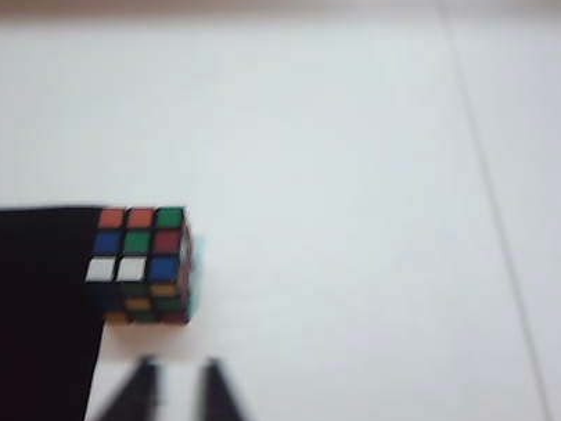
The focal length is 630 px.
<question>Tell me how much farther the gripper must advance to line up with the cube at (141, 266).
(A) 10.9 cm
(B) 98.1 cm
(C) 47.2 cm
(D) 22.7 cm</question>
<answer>D</answer>
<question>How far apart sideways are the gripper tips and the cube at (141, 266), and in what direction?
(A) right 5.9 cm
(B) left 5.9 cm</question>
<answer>B</answer>
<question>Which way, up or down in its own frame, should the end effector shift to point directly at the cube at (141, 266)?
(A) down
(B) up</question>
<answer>A</answer>
